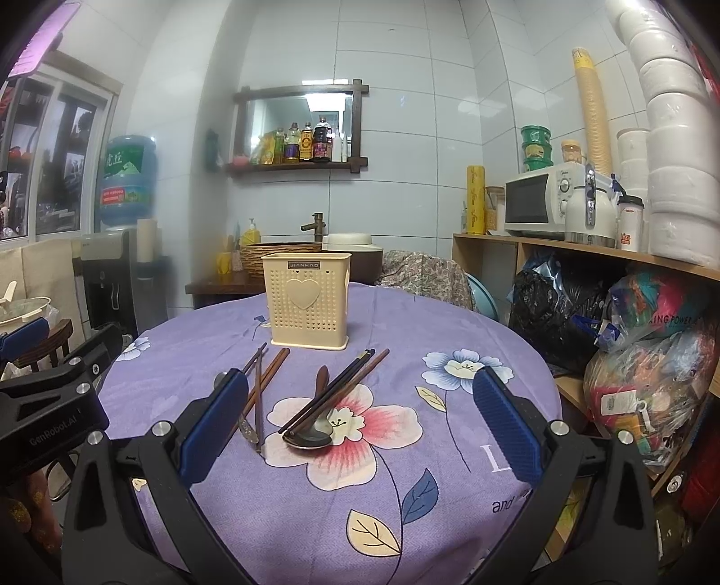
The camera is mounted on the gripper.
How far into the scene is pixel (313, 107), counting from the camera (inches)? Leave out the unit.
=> 51.3
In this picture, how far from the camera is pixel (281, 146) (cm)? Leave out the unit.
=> 126.9
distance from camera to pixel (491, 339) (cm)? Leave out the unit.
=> 48.1
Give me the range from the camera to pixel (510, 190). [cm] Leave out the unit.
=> 102.9
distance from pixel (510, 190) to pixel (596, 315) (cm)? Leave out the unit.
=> 70.5
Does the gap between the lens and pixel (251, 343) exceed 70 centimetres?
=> no
